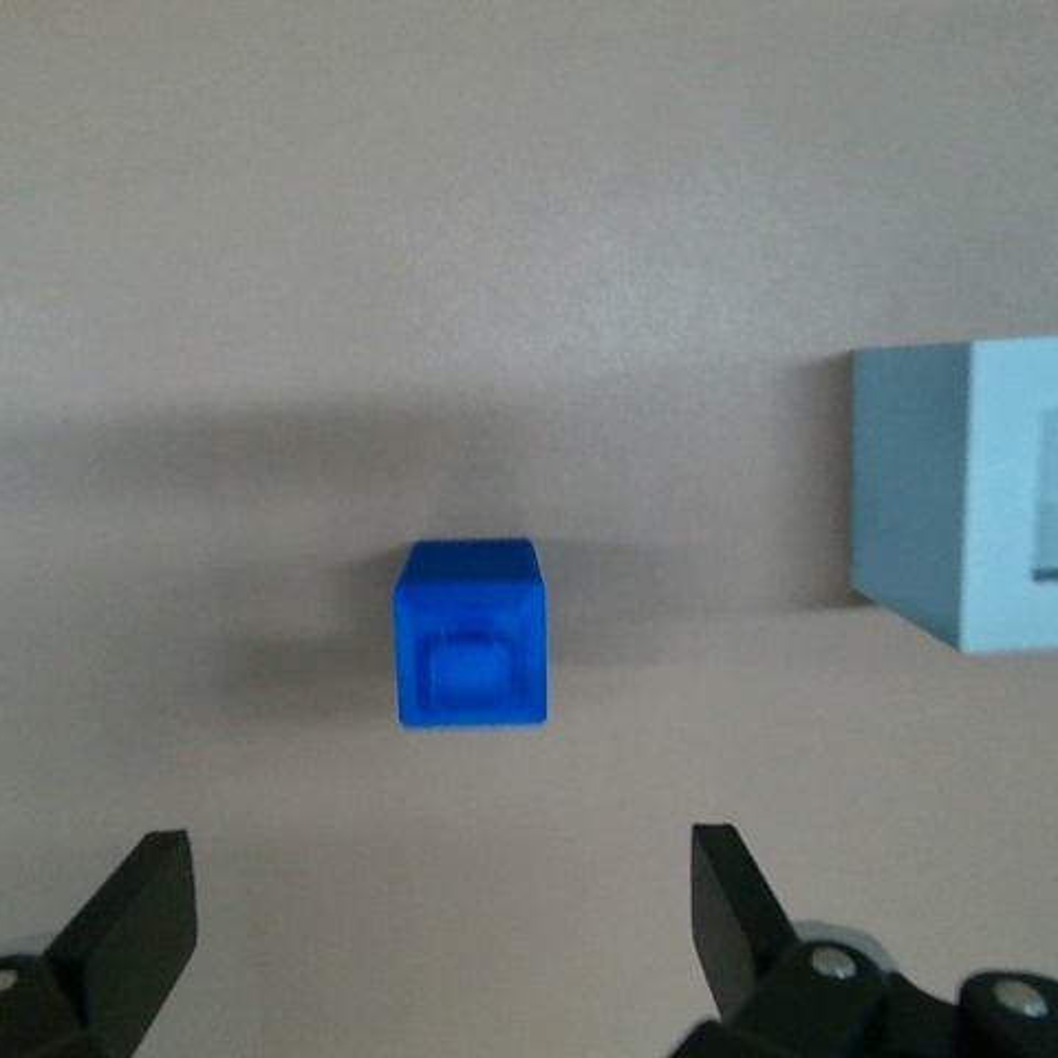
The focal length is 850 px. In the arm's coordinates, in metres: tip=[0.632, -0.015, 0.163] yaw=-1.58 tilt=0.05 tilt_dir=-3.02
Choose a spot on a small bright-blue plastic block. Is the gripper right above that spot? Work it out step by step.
Small bright-blue plastic block: pixel (472, 600)
Spot straight below the gripper: (469, 656)
Error right in the image ≈ 0.001 m
Error up in the image ≈ 0.016 m
Image right, in the arm's axes = (cos(yaw), sin(yaw)) = (cos(-1.58), sin(-1.58)) = (-0.009, -1.000)
Image up, in the arm's axes = (-sin(yaw), cos(yaw)) = (1.000, -0.009)
Move = error right × image right + error up × image up = 0.001 × (-0.009, -1.000) + 0.016 × (1.000, -0.009) = (0.016, -0.001) m
Goal = tip + move = (0.632, -0.015) + (0.016, -0.001) = (0.648, -0.016) m
Length of the move = √(0.016² + (-0.001)²) = 0.016 m
Lined up (within 0.02 m)? 0.016 < 0.02, so yes
